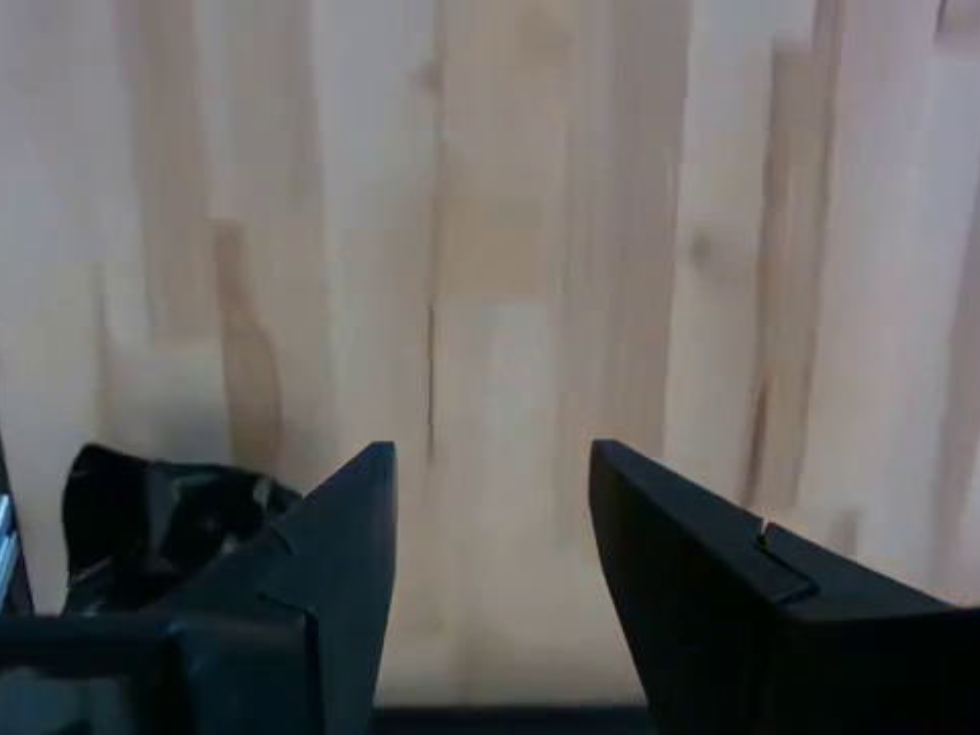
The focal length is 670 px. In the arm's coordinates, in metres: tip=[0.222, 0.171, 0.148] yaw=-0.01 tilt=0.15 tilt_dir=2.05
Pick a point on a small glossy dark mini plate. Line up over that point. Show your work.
Small glossy dark mini plate: pixel (164, 519)
Where the gripper would land: (500, 319)
Gap right in the picture ≈ -0.130 m
Gap up in the picture ≈ -0.077 m
Picture right, in the arm's axes = (cos(yaw), sin(yaw)) = (cos(-0.01), sin(-0.01)) = (1.000, -0.010)
Picture up, in the arm's axes = (-sin(yaw), cos(yaw)) = (0.010, 1.000)
Move = gap right × picture right + gap up × picture up = -0.130 × (1.000, -0.010) + (-0.077) × (0.010, 1.000) = (-0.131, -0.076) m
New position = tip + move = (0.222, 0.171) + (-0.131, -0.076) = (0.091, 0.095) m
Distance to move = √((-0.131)² + (-0.076)²) = 0.151 m
Lined up before the move (within 0.02 m)? 0.151 ≥ 0.02, so no
